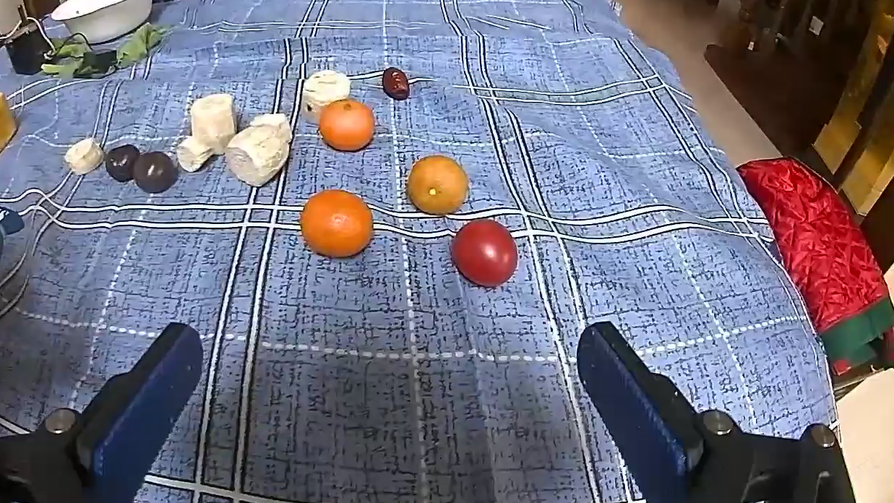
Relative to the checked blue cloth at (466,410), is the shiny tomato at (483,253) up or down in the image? Up.
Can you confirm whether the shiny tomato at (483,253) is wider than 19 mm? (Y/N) Y.
